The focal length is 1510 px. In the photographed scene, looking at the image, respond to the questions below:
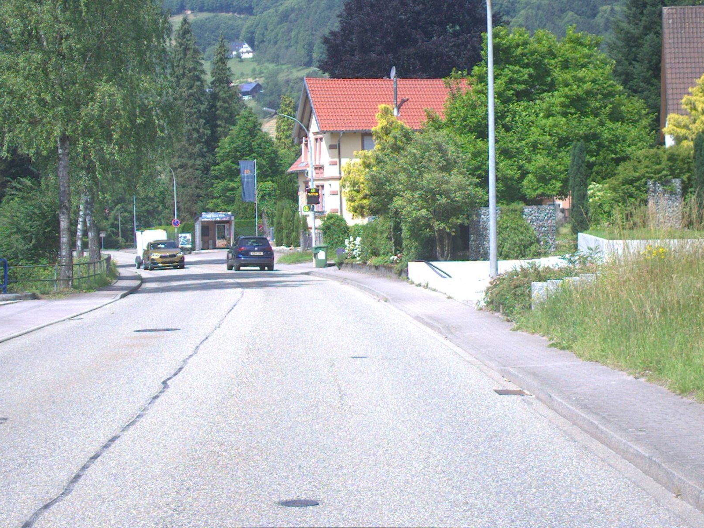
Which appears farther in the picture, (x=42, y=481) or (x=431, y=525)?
(x=42, y=481)

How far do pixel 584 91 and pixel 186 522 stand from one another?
48.2 metres

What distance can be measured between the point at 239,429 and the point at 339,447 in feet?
4.45

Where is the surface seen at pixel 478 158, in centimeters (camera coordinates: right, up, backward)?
(399, 332, -4757)

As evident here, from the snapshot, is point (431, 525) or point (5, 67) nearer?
point (431, 525)

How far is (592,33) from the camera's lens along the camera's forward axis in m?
57.9

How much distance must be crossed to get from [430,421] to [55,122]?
31929mm

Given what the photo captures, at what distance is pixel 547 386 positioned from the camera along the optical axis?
48.0 ft

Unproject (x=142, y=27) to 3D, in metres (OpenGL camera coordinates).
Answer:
(-6.03, 6.78, -43.33)

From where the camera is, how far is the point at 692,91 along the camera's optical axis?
75915 mm

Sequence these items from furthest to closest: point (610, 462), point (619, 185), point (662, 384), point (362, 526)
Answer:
point (619, 185)
point (662, 384)
point (610, 462)
point (362, 526)

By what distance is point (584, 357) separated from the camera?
59.3 ft

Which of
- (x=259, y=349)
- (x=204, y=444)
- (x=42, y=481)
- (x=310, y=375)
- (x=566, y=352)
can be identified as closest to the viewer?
(x=42, y=481)

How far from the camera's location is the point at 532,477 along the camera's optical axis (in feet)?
32.0

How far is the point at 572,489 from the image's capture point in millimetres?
9251

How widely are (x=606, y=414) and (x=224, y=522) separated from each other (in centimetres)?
490

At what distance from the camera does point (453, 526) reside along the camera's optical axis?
8113 millimetres

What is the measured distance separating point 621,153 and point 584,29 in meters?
6.63

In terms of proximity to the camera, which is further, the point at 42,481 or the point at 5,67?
the point at 5,67

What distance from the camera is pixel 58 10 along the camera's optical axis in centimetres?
4145

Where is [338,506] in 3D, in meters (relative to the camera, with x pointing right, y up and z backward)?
(-0.08, -1.38, -8.65)

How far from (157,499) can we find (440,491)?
1.70 m

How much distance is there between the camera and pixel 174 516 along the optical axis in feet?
27.6
